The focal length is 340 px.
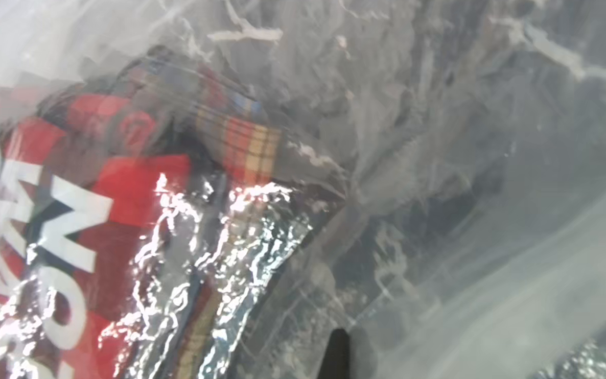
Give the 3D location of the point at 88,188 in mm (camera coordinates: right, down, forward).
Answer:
(-84, -1, 151)

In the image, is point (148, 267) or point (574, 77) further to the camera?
point (148, 267)

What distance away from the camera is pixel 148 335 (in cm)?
15.0

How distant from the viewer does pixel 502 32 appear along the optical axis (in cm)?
13.1

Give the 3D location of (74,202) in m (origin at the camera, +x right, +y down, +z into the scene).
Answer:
(-0.090, 0.004, 0.153)

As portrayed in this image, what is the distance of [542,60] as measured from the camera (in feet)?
0.403

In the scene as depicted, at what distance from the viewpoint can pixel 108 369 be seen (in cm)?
15.4

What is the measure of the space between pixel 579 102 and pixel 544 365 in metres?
0.096

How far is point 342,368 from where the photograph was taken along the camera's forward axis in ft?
0.259

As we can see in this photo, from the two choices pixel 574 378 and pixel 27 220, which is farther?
pixel 27 220

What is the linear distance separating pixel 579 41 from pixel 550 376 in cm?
12.2

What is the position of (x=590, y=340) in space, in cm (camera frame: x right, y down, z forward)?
(10.6, 5.2, 11.8)

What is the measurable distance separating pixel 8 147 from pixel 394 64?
0.187 metres

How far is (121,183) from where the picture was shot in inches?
5.83

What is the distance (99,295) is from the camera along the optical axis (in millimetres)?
151

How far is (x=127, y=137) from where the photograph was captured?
0.515 ft

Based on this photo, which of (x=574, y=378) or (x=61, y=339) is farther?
(x=61, y=339)

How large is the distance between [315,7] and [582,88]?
13.2 centimetres

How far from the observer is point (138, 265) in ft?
0.487

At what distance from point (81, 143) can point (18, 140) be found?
0.040 meters

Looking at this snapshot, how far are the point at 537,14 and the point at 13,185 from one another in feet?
0.784
